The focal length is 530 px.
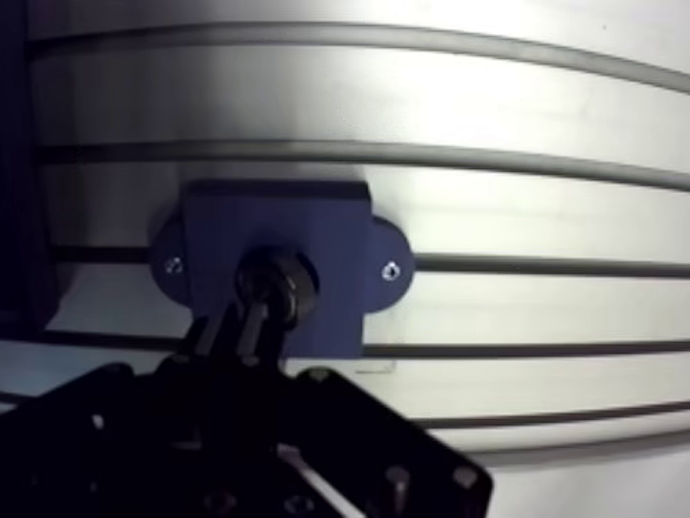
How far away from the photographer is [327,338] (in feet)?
0.749

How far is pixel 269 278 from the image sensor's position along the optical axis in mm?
196

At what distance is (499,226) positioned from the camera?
0.235 m

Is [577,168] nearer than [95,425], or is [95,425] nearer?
[95,425]

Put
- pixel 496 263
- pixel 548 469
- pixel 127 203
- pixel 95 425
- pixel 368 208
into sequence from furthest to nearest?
pixel 548 469, pixel 496 263, pixel 127 203, pixel 368 208, pixel 95 425

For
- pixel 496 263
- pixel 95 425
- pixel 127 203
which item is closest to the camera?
pixel 95 425

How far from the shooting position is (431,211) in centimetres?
23.2

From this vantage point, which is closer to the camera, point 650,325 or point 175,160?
point 175,160

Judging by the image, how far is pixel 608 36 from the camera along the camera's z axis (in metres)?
0.198

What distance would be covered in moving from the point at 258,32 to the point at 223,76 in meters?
0.023

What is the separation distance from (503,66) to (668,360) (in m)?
0.206

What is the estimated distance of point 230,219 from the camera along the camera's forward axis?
0.205 metres

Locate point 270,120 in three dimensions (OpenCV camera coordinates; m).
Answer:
(-0.031, -0.057, 0.212)

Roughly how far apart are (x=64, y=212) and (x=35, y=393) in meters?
0.124

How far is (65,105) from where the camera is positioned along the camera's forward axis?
204mm

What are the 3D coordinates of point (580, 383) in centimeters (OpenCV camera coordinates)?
(13.6, 7.1, 27.8)

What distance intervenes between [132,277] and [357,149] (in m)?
0.123

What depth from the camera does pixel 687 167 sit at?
22.3 centimetres

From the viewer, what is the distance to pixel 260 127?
0.700ft

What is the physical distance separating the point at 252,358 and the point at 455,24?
15.4cm

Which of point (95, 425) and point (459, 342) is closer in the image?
point (95, 425)

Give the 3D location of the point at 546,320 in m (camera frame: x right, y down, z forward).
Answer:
(0.104, 0.031, 0.258)

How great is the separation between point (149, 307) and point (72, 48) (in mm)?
130
